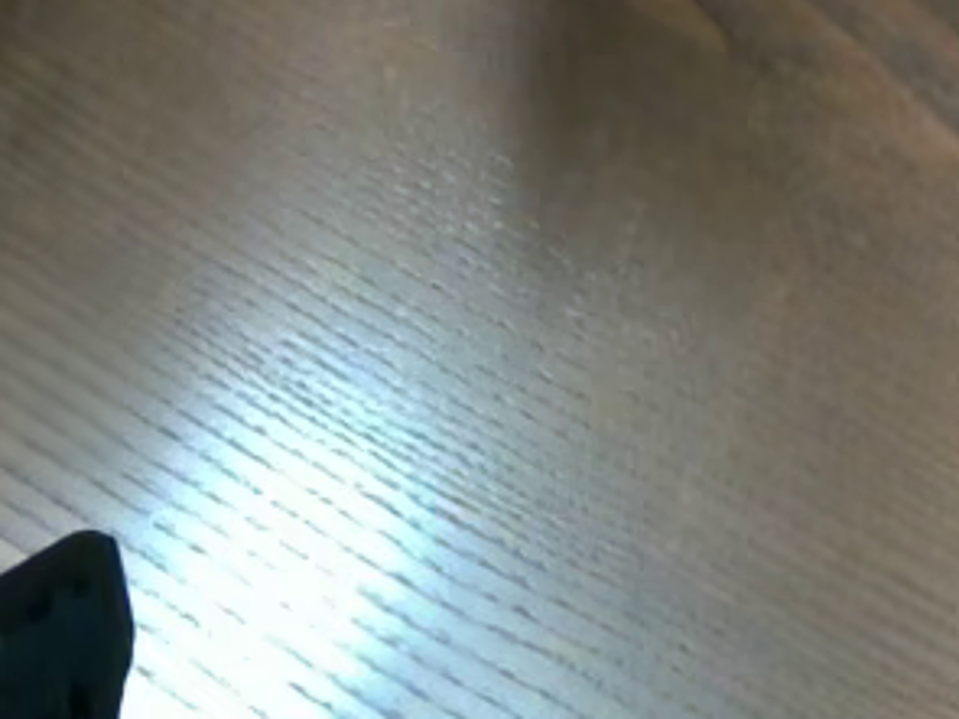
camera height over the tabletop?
22.6 cm

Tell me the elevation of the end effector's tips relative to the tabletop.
13.2 cm

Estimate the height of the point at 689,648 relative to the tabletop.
0.0 cm

